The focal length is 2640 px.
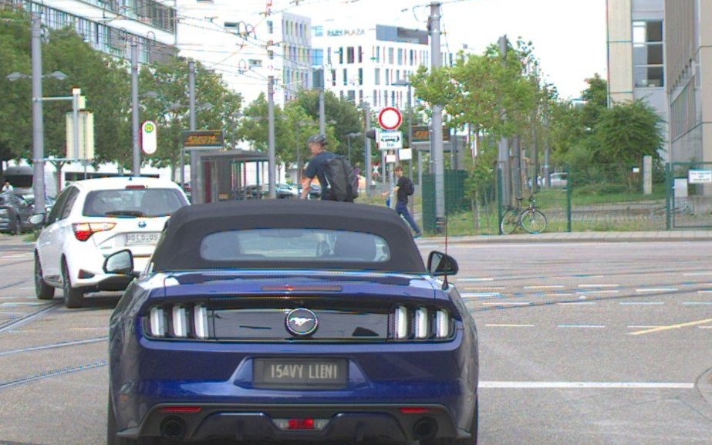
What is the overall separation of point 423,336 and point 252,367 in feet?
2.71

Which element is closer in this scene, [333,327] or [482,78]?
[333,327]

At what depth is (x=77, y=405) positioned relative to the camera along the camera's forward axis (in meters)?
17.5

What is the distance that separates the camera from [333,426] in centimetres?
1250

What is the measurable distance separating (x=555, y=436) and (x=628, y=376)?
4.49 metres

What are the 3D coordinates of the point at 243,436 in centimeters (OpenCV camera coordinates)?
(-53, 101, 1255)

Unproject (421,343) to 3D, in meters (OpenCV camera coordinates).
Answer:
(0.31, 0.57, 12.61)

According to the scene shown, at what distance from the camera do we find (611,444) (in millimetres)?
15236

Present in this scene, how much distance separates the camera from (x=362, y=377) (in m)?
12.6

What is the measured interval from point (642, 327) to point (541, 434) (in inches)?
381

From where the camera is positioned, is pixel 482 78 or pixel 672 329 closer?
pixel 672 329

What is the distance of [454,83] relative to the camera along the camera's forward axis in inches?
2824

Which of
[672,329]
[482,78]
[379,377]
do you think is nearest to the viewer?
[379,377]

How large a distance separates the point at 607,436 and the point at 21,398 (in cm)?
447

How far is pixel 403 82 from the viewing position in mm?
66469

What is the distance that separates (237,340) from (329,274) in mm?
781

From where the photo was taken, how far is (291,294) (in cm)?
1259

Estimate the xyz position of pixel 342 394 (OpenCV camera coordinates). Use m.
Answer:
(-0.07, 0.80, 12.43)

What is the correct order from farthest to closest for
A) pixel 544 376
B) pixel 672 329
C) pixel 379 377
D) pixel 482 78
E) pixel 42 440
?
pixel 482 78, pixel 672 329, pixel 544 376, pixel 42 440, pixel 379 377

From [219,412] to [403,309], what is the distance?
3.28ft

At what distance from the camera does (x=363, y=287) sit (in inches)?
505

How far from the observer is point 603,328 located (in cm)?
2507
